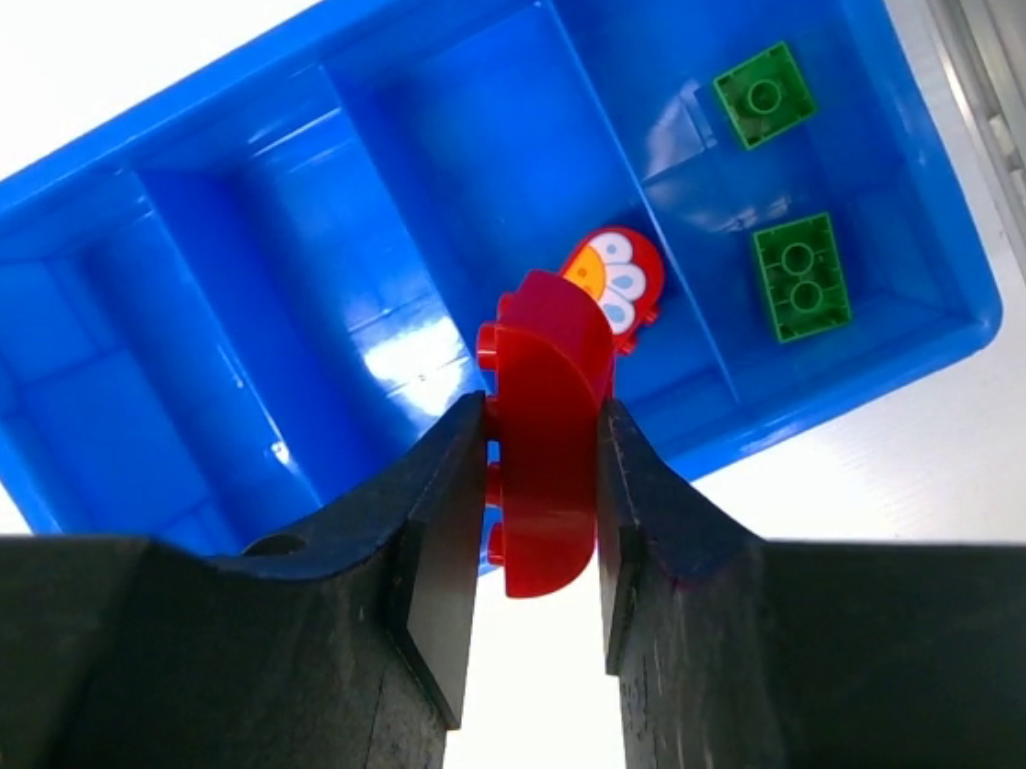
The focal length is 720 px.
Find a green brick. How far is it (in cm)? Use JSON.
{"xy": [763, 92], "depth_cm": 29.1}
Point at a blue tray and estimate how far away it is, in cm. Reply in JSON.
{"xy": [228, 298], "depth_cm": 28.7}
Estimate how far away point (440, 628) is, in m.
0.093
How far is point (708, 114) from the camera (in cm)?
30.8
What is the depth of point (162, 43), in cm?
31.6
